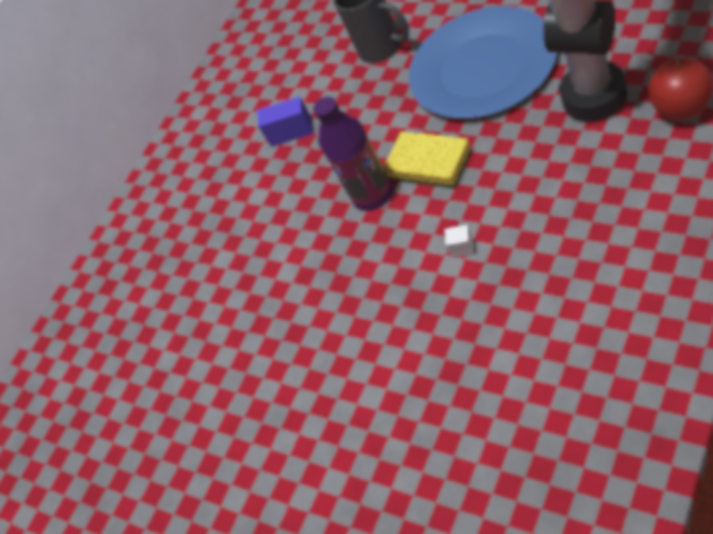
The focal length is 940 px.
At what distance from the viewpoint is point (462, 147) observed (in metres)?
1.239

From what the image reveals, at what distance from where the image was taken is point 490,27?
1.372 meters

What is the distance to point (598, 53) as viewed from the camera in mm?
1124

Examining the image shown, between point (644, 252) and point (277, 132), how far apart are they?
56.8 centimetres

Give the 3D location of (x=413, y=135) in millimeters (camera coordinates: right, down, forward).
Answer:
(78, -180, 1282)

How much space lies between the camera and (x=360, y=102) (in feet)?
4.566

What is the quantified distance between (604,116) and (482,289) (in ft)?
0.933

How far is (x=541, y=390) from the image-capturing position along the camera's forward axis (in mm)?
1036

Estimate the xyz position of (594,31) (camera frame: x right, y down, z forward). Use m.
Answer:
(0.278, -0.276, 1.101)

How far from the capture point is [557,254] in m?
1.126

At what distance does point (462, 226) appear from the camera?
3.809 feet

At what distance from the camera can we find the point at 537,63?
1295mm

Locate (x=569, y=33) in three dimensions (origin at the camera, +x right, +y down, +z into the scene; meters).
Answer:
(0.253, -0.277, 1.117)

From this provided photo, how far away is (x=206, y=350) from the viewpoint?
1233 millimetres
